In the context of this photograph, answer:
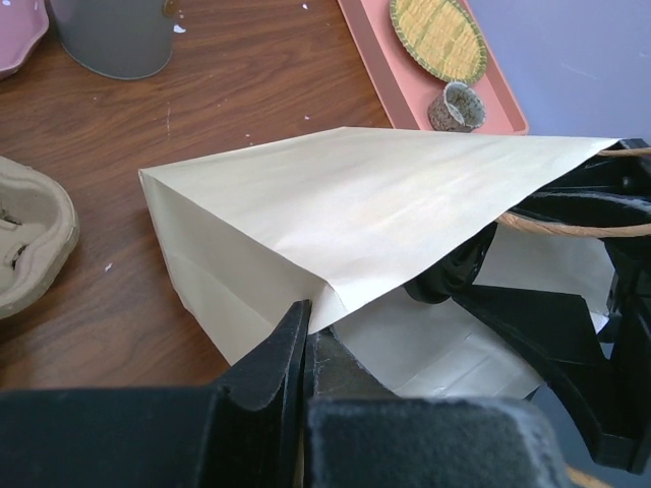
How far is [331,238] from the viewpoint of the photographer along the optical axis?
0.481 ft

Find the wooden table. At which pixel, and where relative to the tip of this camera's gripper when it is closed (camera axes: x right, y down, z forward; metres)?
(255,71), offset (-0.082, -0.233, 0.319)

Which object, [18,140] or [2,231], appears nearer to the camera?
[2,231]

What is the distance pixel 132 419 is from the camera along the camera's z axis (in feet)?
0.107

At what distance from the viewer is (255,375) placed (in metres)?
0.082

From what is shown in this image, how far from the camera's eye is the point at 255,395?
0.070 meters

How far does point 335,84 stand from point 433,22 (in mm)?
219

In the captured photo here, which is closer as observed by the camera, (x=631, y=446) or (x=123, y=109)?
(x=631, y=446)

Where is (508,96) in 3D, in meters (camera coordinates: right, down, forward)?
(0.280, -0.240, 0.625)

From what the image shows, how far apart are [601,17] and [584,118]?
0.145m

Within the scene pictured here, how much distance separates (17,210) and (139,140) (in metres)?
0.128

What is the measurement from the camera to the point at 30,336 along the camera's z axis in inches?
11.93

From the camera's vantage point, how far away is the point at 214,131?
0.421 meters

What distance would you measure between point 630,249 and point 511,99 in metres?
0.555

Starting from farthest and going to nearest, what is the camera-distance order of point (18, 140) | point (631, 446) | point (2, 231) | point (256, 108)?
point (256, 108) > point (18, 140) > point (2, 231) > point (631, 446)

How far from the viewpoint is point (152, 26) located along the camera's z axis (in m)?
0.353

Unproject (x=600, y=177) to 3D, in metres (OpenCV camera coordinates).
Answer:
(0.128, -0.033, 0.186)

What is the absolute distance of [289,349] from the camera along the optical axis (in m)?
0.098
